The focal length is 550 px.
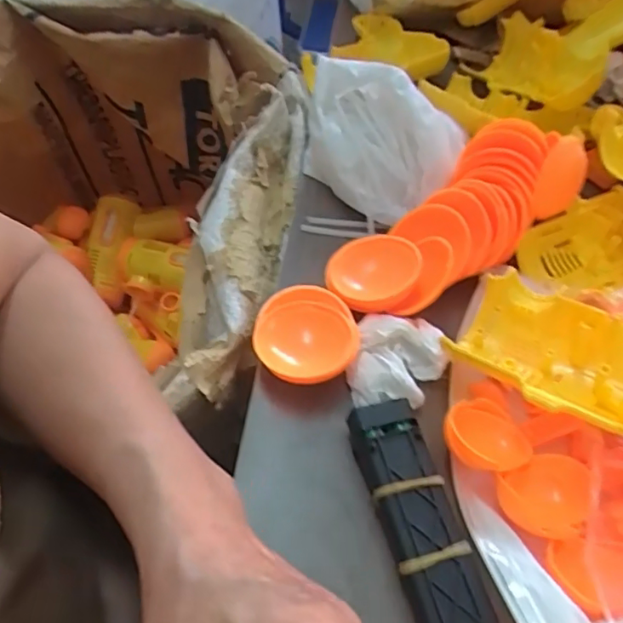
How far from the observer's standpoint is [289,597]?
186 mm

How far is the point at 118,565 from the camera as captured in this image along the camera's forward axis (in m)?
0.29

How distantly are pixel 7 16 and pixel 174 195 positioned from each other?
29.7 centimetres

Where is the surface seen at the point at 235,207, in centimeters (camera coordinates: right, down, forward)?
(-5.4, -7.4, 39.2)

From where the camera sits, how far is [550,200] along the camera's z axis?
0.36 meters

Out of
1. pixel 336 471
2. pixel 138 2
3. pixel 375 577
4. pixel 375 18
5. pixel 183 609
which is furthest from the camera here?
pixel 375 18

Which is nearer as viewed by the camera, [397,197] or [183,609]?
[183,609]

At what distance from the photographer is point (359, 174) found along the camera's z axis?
38.9 centimetres

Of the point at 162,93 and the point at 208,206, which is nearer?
the point at 208,206

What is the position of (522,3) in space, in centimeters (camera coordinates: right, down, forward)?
(20.5, -29.9, 53.8)

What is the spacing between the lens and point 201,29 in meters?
0.51

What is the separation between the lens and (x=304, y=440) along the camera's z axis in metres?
0.29

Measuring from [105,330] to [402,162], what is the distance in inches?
8.62

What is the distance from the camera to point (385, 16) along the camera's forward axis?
57.8 centimetres

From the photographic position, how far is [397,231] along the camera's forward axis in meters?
0.36

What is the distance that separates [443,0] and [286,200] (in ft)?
0.98

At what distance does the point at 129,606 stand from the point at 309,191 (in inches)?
11.53

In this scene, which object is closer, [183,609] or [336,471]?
[183,609]

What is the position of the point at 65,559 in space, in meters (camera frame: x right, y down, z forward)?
(-0.117, 0.118, 0.263)

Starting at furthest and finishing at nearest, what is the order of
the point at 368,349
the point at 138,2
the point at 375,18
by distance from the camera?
1. the point at 375,18
2. the point at 138,2
3. the point at 368,349

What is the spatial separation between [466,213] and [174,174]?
1.673 ft

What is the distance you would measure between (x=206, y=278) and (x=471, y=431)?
0.649 feet

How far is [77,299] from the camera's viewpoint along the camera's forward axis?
284mm
